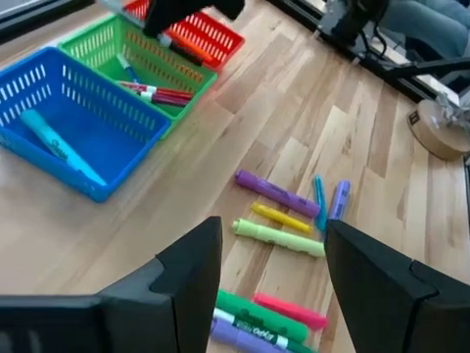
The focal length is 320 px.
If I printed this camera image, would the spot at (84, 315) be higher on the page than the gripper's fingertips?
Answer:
No.
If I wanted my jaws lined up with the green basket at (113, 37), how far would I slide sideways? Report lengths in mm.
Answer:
Roughly 193 mm to the left for the green basket at (113, 37).
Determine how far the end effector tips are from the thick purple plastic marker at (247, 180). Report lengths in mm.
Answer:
Roughly 296 mm.
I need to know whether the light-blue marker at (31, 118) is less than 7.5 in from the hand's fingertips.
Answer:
No
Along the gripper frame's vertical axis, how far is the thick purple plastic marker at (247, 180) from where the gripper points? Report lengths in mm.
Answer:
The up/down offset of the thick purple plastic marker at (247, 180) from the tool axis, in the gripper's frame, is 85 mm down.
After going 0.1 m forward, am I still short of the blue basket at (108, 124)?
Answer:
Yes
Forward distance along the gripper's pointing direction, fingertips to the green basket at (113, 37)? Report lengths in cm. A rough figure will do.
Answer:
Around 36 cm forward.
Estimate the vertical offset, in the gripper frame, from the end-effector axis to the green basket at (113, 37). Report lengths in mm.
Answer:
The up/down offset of the green basket at (113, 37) from the tool axis, in the gripper's frame, is 89 mm up.
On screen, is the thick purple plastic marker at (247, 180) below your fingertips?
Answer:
No.
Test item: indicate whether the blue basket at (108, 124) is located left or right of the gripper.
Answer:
Confirmed: left.
